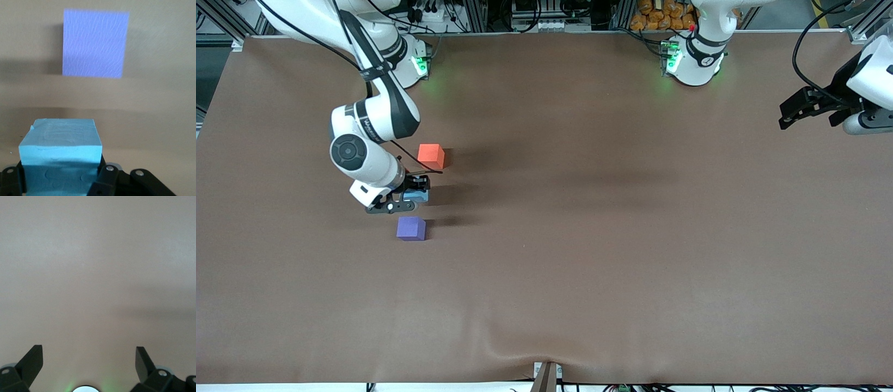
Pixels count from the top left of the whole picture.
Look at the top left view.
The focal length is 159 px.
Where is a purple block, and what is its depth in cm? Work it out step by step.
Location: (96, 43)
Endpoints: (93, 77), (96, 11)
Apparent size = √((96 − 93)² + (77 − 11)²) = 66 px
Physical size ≈ 5.6 cm
Distance = focal length × physical size ÷ apparent size = 159 × 5.6 ÷ 66 = 13.5 cm
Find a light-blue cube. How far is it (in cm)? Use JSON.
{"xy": [60, 153], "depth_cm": 12.0}
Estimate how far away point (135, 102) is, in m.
0.22
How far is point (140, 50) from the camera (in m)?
0.20
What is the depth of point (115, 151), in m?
0.25
